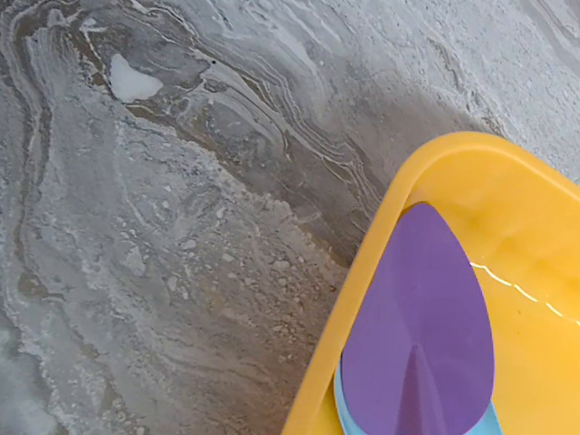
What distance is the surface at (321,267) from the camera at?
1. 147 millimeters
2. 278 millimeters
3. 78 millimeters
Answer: 2
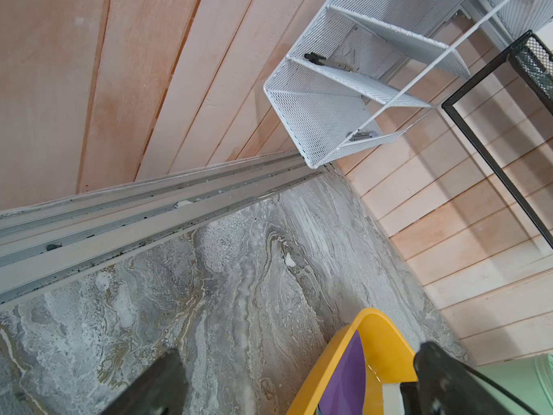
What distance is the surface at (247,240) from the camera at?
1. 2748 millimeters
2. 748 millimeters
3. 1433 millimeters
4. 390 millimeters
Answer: 4
